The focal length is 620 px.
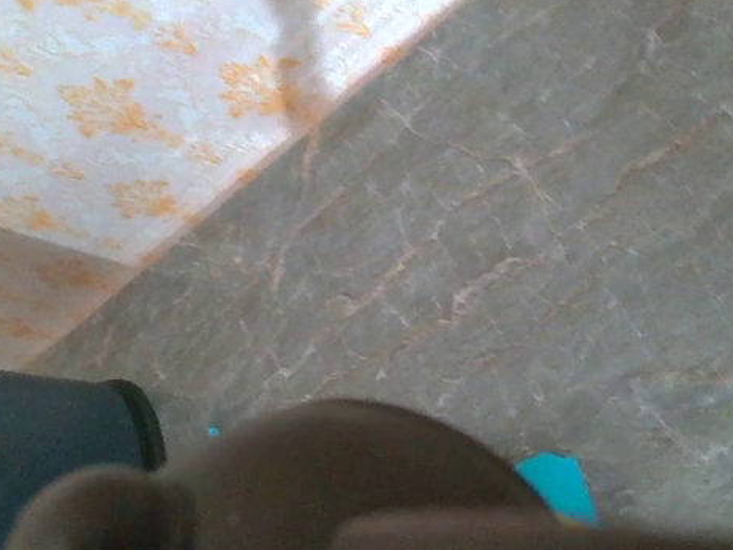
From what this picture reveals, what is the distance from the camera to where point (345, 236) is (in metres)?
0.33

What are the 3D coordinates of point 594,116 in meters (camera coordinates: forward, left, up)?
(0.242, -0.090, 0.062)

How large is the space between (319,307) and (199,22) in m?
0.16

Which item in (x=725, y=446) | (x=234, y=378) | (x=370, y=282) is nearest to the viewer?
(x=725, y=446)

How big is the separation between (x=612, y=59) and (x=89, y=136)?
30.8cm

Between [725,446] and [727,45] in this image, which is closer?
[725,446]

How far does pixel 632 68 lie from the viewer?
0.23m

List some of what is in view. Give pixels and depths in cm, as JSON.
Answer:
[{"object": "blue scrap", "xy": [560, 484], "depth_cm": 21.3}]

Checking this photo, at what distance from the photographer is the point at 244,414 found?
35.6cm

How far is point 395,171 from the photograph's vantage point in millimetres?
317

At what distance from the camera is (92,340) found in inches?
21.56

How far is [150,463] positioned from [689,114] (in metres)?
0.36

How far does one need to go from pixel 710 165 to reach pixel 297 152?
24.4 centimetres

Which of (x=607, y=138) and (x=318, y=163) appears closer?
(x=607, y=138)

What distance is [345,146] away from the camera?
0.35m

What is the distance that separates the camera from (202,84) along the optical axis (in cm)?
35.7

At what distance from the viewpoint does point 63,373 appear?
575 mm

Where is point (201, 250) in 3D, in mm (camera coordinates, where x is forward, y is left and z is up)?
(444, 119, 18)
